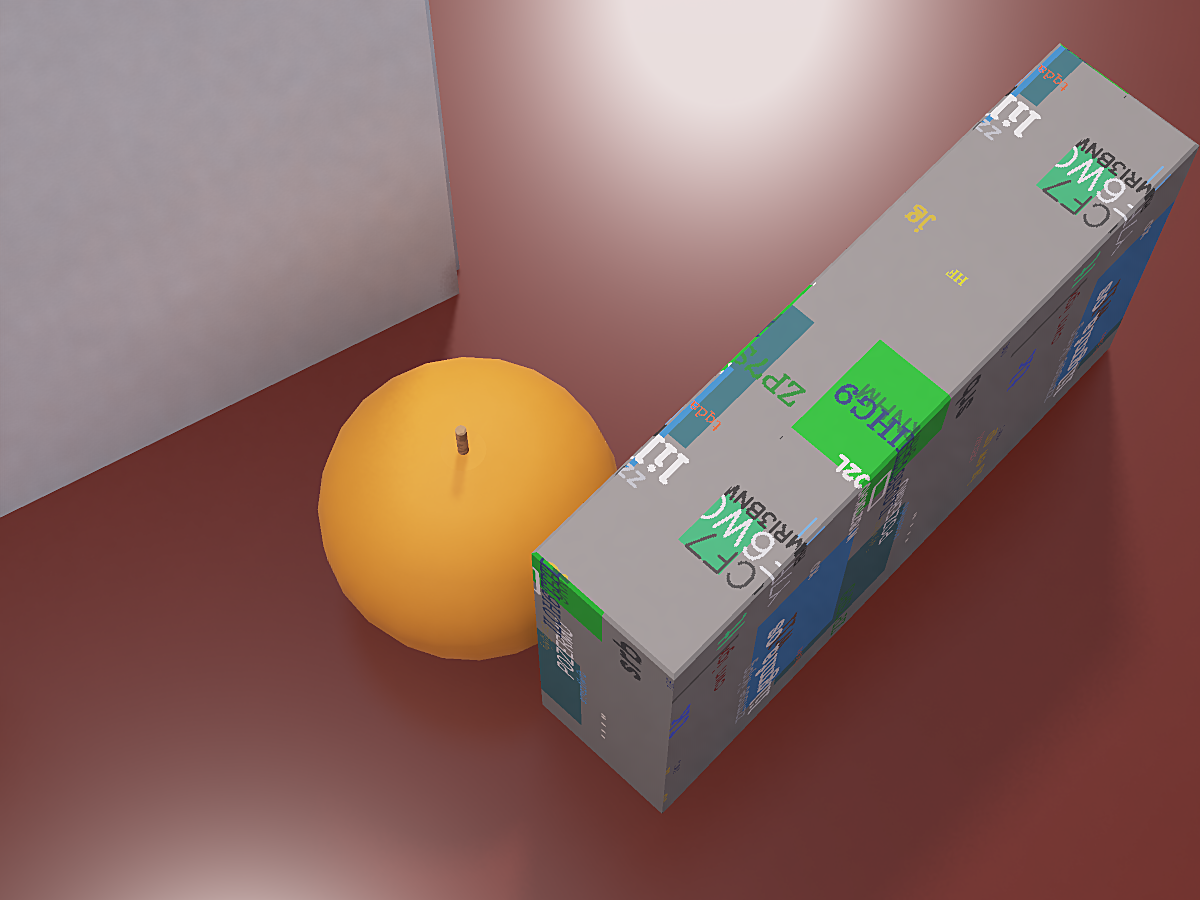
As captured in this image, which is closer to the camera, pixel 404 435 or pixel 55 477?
pixel 404 435

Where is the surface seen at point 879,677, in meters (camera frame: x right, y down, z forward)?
(0.068, 0.055, 0.547)

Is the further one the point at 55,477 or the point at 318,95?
the point at 55,477

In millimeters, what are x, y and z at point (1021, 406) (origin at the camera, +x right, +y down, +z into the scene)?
(101, -10, 541)

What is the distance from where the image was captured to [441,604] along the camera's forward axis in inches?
19.76

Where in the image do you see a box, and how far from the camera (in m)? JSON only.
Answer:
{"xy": [850, 426], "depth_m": 0.466}

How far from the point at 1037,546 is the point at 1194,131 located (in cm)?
13.2

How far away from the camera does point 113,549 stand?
0.561 meters

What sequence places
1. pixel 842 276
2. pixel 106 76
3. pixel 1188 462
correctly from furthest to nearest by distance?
pixel 1188 462 > pixel 842 276 > pixel 106 76

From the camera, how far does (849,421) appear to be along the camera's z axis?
46.7 cm

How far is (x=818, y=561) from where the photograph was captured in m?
0.476

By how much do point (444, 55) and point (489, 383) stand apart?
14.5 cm

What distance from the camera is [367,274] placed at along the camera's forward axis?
0.558 metres

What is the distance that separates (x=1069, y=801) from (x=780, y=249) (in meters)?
0.162

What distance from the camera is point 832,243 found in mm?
597

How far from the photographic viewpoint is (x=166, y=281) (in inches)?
20.22

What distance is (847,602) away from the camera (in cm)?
53.5

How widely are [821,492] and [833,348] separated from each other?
0.033m
